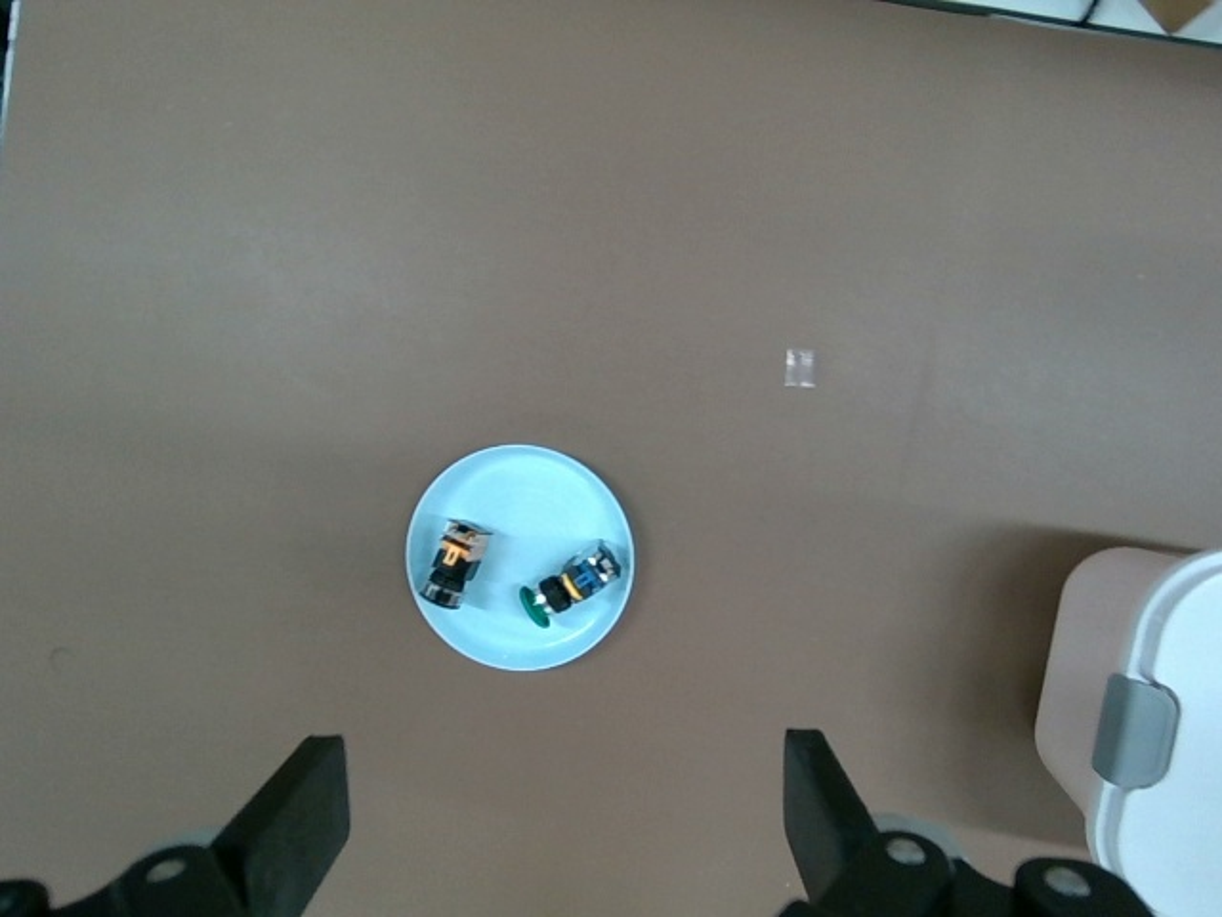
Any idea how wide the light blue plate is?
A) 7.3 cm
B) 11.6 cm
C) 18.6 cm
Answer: C) 18.6 cm
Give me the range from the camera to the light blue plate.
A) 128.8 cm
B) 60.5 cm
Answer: B) 60.5 cm
